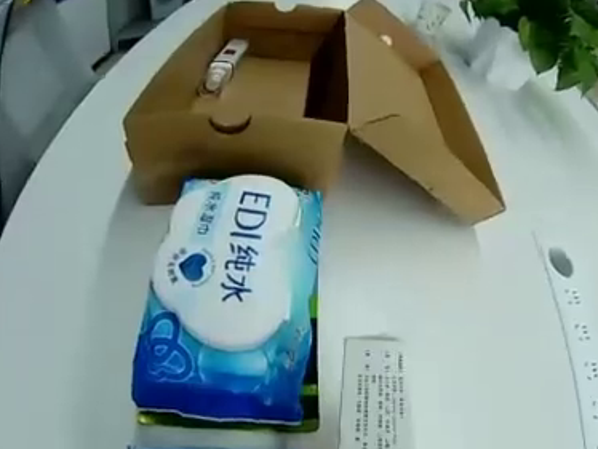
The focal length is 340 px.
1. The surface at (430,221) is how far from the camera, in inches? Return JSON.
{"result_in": 11.6}
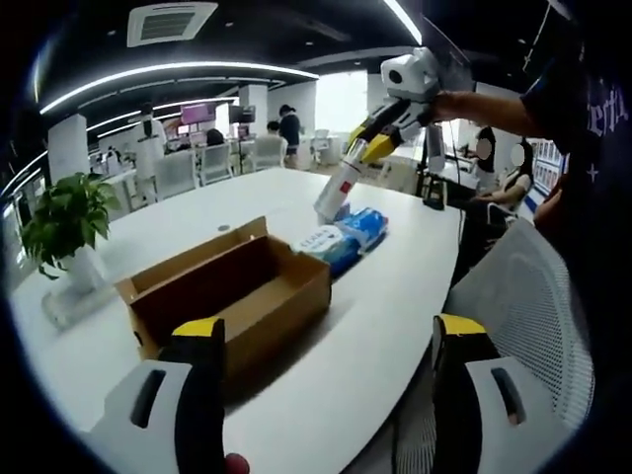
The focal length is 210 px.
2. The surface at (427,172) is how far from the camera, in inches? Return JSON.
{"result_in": 34.6}
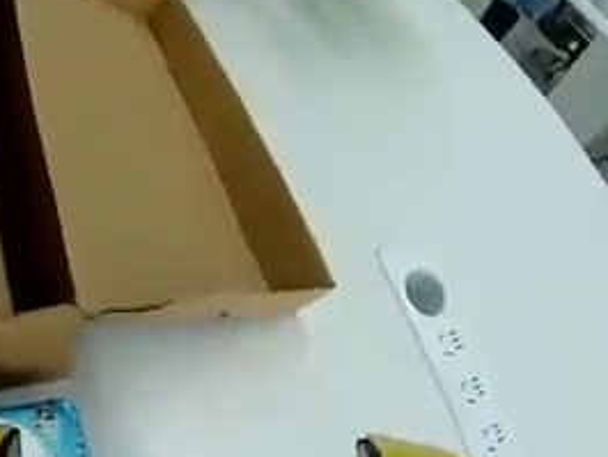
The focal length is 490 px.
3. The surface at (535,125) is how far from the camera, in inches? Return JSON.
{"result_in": 28.1}
